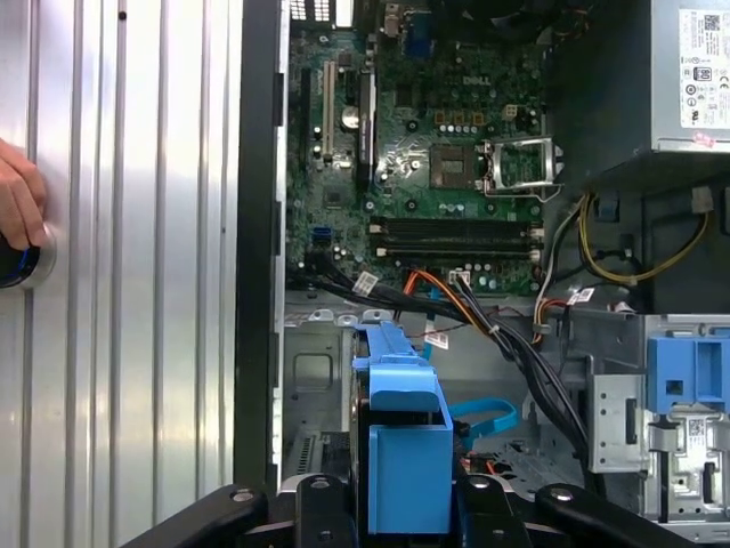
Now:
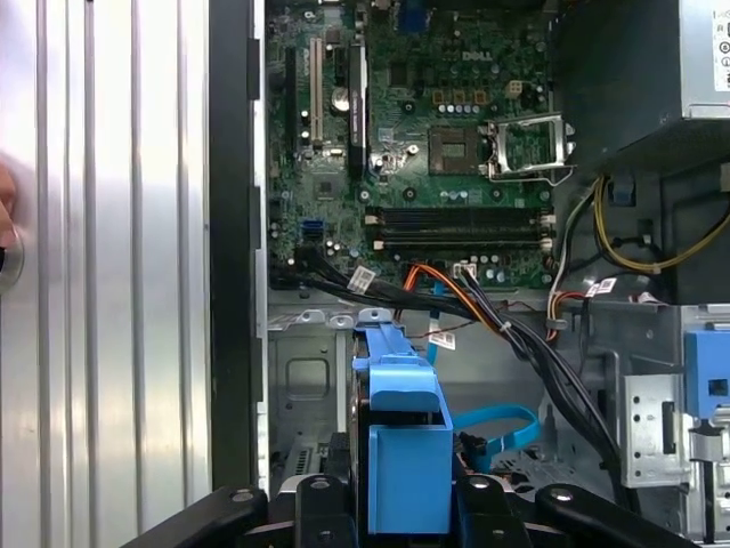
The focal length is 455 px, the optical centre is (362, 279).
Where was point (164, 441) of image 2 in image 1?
[180, 425]
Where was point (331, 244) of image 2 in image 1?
[338, 250]
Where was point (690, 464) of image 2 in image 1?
[649, 453]
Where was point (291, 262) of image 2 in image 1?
[301, 265]
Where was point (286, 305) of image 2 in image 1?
[294, 304]
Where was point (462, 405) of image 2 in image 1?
[451, 398]
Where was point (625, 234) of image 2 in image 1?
[608, 247]
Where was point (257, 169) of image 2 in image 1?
[278, 186]
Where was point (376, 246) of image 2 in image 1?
[380, 252]
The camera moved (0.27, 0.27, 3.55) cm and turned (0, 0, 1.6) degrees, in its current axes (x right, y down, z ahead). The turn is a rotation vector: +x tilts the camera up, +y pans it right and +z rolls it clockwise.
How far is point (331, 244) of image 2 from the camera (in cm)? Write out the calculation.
In image 1: (338, 250)
Lens distortion: small
Without the rotation = (338, 250) rotated by (0, 0, -1.6) degrees = (337, 251)
Disparity in y = 251 - 244 = 7 px, too small to triangulate
Depth by eye ≈ 37.2 cm
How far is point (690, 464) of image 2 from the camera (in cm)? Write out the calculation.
In image 1: (649, 453)
Lens distortion: small
Without the rotation = (649, 453) rotated by (0, 0, -1.6) degrees = (654, 445)
Disparity in x = 654 - 690 = -36 px
Pixels from centre = 654 - 362 = 292 px
Depth = (focal length · move right - pixels from centre · move ahead) / disparity = (455 · 0.27 - 292 · 3.55) / (-36) = (122.85 - 1036.6) / (-36) = -913.75 / (-36) = 25.4 cm
